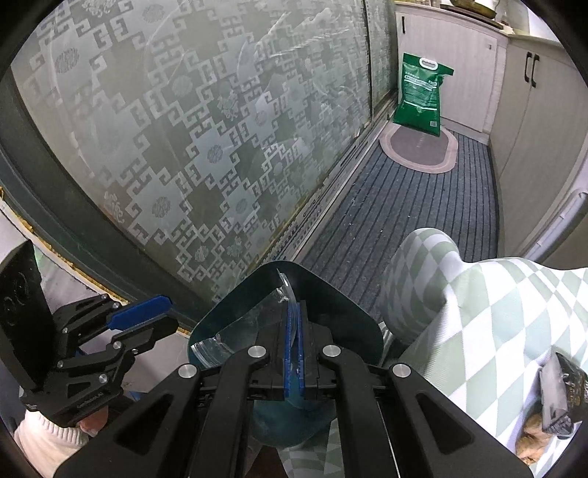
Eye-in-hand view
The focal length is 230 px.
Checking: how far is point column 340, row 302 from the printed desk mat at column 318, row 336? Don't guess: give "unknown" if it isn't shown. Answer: unknown
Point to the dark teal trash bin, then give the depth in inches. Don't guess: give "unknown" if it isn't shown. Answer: column 331, row 294, 12.1 inches
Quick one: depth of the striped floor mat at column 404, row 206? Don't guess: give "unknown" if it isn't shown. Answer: approximately 27.6 inches
